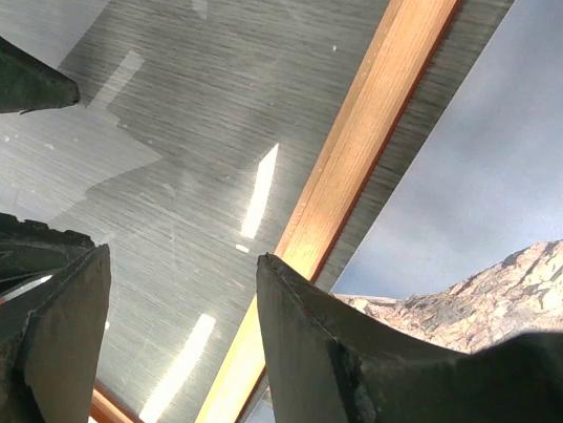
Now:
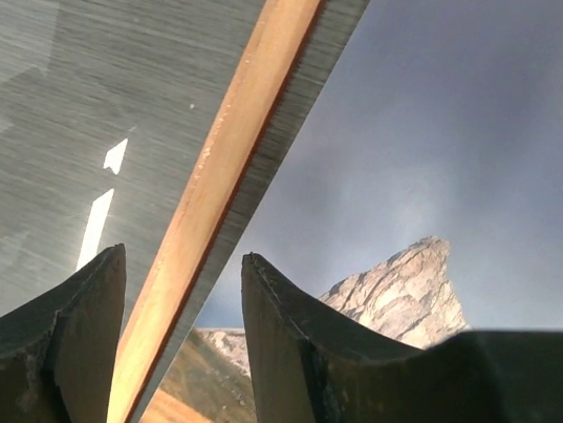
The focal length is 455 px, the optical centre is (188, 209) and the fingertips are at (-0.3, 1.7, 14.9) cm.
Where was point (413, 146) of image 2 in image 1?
out of view
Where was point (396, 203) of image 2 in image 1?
out of view
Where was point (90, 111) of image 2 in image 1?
[221, 62]
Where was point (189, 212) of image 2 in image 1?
[329, 168]
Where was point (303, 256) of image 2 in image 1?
[469, 219]
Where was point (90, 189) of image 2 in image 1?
[222, 145]
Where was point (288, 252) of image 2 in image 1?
[450, 213]
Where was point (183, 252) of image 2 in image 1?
[322, 213]
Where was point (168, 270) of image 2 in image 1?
[303, 231]
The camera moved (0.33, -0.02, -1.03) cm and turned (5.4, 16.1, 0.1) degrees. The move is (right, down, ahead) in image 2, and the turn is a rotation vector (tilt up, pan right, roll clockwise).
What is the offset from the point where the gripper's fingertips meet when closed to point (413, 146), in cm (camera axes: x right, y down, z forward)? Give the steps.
Same point in image 1: out of view, so can't triangulate
Depth ≈ 17.0 cm
Right of the camera = (x - centre x) · depth / focal length = (413 - 188) · 17.0 / 455 = 8.4 cm
Down from the camera = (y - centre y) · depth / focal length = (146 - 209) · 17.0 / 455 = -2.4 cm
Offset = (right, down, depth) - fingertips = (8.4, -2.4, 17.0) - (-0.3, 1.7, 14.9) = (8.7, -4.1, 2.1) cm
If I closed now, would that point be between the fingertips? no
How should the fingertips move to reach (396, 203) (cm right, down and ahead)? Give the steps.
Same point in image 1: out of view, so can't triangulate
Depth ≈ 17.5 cm
Right of the camera = (x - centre x) · depth / focal length = (396 - 188) · 17.5 / 455 = 8.0 cm
Down from the camera = (y - centre y) · depth / focal length = (203 - 209) · 17.5 / 455 = -0.2 cm
Offset = (right, down, depth) - fingertips = (8.0, -0.2, 17.5) - (-0.3, 1.7, 14.9) = (8.3, -1.9, 2.6) cm
If I closed now, would that point be between the fingertips? no
